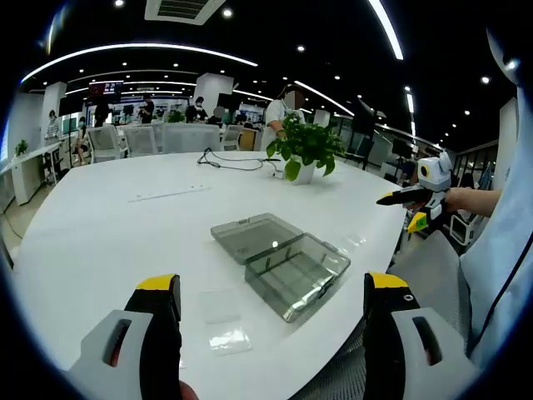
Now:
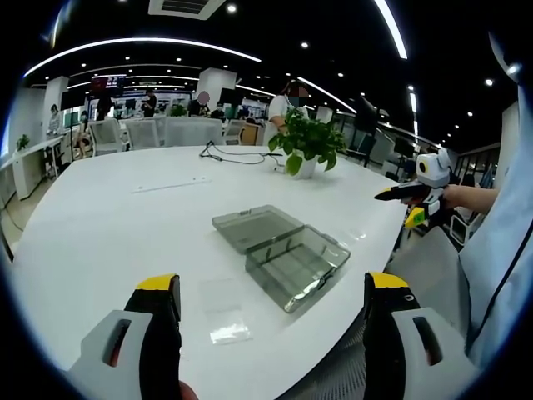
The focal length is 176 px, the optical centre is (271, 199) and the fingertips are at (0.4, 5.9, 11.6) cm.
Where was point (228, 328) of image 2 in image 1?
[228, 338]
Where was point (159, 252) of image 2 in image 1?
[158, 261]
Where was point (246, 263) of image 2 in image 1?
[245, 274]
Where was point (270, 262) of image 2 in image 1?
[269, 271]
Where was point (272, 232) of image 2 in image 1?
[272, 240]
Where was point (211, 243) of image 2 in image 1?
[210, 253]
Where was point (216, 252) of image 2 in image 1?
[214, 263]
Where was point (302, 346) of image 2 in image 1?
[302, 354]
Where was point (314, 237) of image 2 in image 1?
[313, 245]
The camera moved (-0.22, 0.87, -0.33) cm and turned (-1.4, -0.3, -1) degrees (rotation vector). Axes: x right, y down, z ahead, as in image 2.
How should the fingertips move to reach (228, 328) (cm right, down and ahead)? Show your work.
Same point in image 1: (228, 338)
Lens distortion: too large to triangulate
Depth ≈ 17.7 cm
Right of the camera ≈ -5.5 cm
Down from the camera ≈ 16.7 cm
Offset = (right, down, depth) - fingertips = (-5.5, 16.7, 17.7) - (0.4, 5.9, 11.6) = (-5.9, 10.8, 6.1) cm
If I closed now, would that point be between the fingertips? no
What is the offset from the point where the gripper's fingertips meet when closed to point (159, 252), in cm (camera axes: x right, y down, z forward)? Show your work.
Same point in image 1: (158, 261)
Lens distortion: too large to triangulate
Depth ≈ 26.0 cm
Right of the camera ≈ -20.1 cm
Down from the camera ≈ 9.7 cm
Offset = (right, down, depth) - fingertips = (-20.1, 9.7, 26.0) - (0.4, 5.9, 11.6) = (-20.5, 3.8, 14.4) cm
If I closed now, would that point be between the fingertips? no
